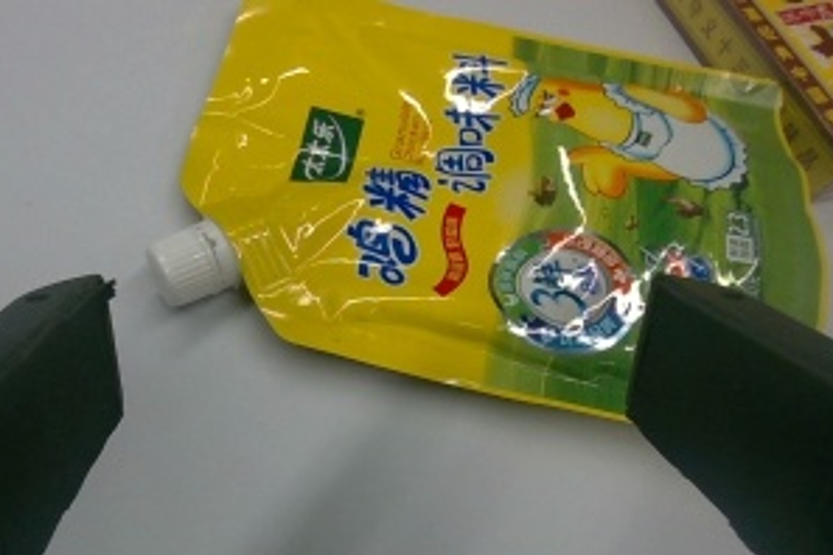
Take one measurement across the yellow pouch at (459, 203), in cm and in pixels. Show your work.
True size ≈ 20.2 cm
Endpoints: (188, 148), (825, 277)
Size in pixels = √((825 − 188)² + (277 − 148)²) = 650 px
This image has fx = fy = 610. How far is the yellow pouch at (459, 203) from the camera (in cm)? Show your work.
Distance = focal length × true size ÷ size in pixels = 610 × 20.2 ÷ 650 = 19.0 cm
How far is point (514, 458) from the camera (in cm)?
17.3
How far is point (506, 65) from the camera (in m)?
0.219
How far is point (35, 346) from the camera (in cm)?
7.4
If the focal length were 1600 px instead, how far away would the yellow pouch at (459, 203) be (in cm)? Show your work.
Distance = focal length × true size ÷ size in pixels = 1600 × 20.2 ÷ 650 = 49.7 cm
